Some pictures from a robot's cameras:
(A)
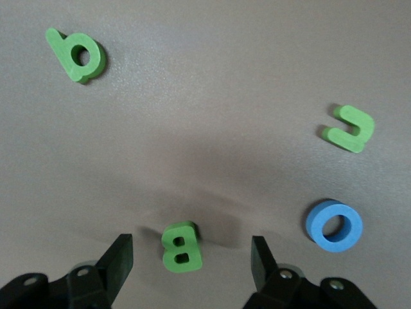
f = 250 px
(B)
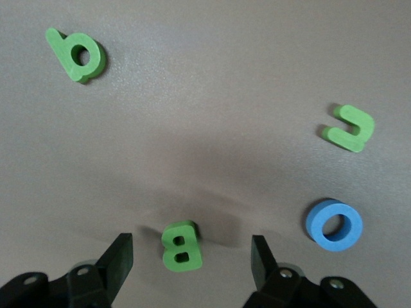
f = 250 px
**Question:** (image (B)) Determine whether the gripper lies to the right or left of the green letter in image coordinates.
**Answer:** right

